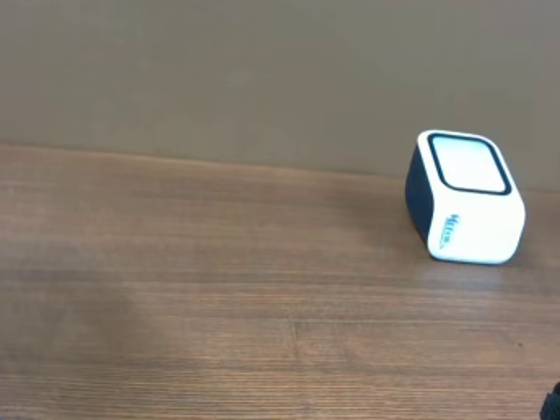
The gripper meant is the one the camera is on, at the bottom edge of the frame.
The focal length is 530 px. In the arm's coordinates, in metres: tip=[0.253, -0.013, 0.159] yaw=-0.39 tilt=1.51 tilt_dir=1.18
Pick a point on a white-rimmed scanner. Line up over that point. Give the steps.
White-rimmed scanner: pixel (464, 204)
Where the gripper would land: below the image
Gap right in the image ≈ 0.190 m
Gap up in the image ≈ 0.361 m
Image right, in the arm's axes = (cos(yaw), sin(yaw)) = (cos(-0.39), sin(-0.39)) = (0.925, -0.380)
Image up, in the arm's axes = (-sin(yaw), cos(yaw)) = (0.380, 0.925)
Move = gap right * image right + gap up * image up = 0.190 * (0.925, -0.380) + 0.361 * (0.380, 0.925) = (0.313, 0.262) m
Target = tip + move = (0.253, -0.013) + (0.313, 0.262) = (0.566, 0.249) m
Length of the move = sqrt(0.313^2 + 0.262^2) = 0.408 m
Lined up before the move (within 0.02 m)? 0.408 >= 0.02, so no
